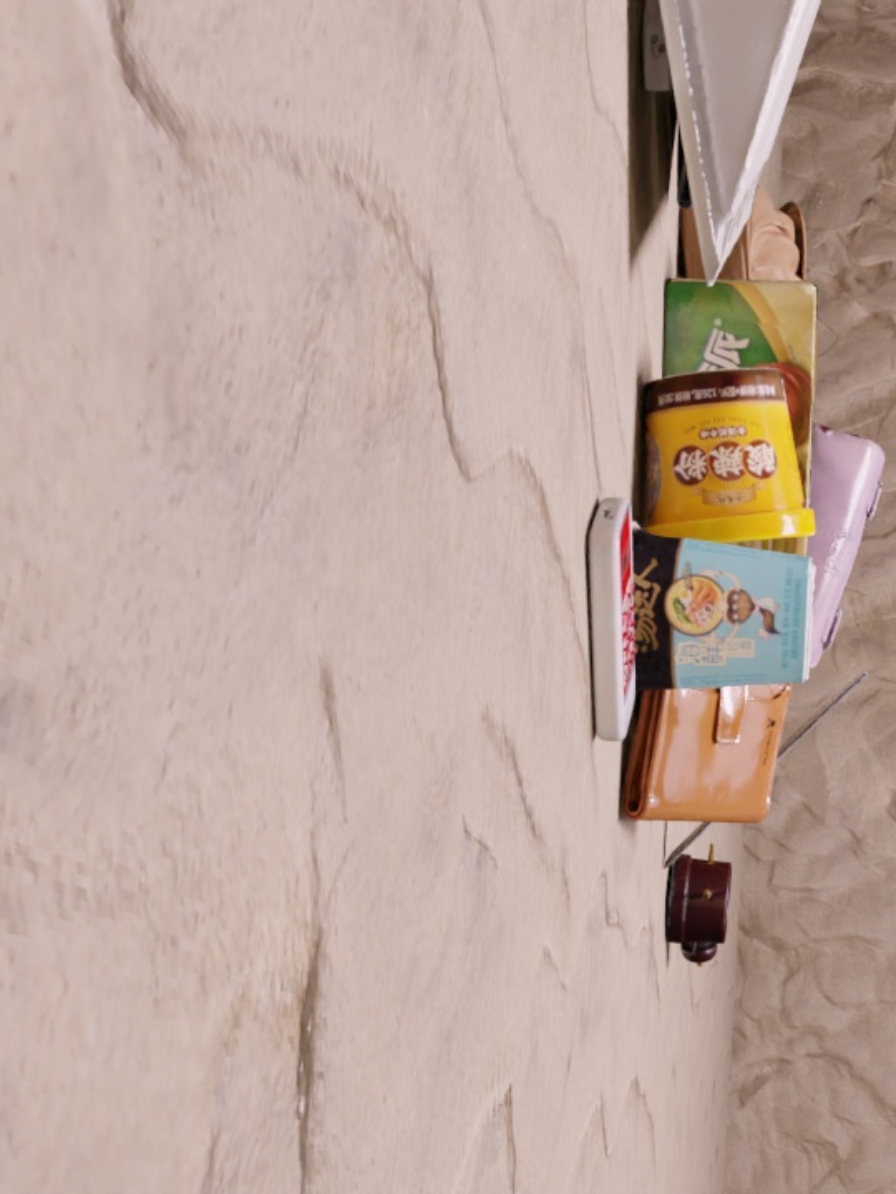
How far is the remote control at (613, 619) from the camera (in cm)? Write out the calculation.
Opposite edges: (610, 497), (613, 742)
Physical size parallel to the image plane ≈ 13.7 cm
Apparent size = sqrt((613 - 610)^2 + (742 - 497)^2) = 245 px
Focal length ≈ 1520 px
Distance = focal length * physical size / apparent size = 1520 * 13.7 / 245 = 85.0 cm
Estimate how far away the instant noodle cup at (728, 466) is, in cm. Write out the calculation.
Opposite edges: (732, 369), (732, 543)
Physical size parallel to the image plane ≈ 11.7 cm
Apparent size = 543 - 369 = 174 px
Distance = focal length * physical size / apparent size = 1520 * 11.7 / 174 = 102.2 cm
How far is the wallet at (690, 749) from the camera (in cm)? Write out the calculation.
Opposite edges: (625, 750), (779, 750)
Physical size parallel to the image plane ≈ 10.5 cm
Apparent size = 779 - 625 = 154 px
Distance = focal length * physical size / apparent size = 1520 * 10.5 / 154 = 103.6 cm
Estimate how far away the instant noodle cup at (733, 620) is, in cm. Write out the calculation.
Opposite edges: (634, 607), (811, 608)
Physical size parallel to the image plane ≈ 10.9 cm
Apparent size = sqrt((811 - 634)^2 + (608 - 607)^2) = 177 px
Distance = focal length * physical size / apparent size = 1520 * 10.9 / 177 = 93.6 cm
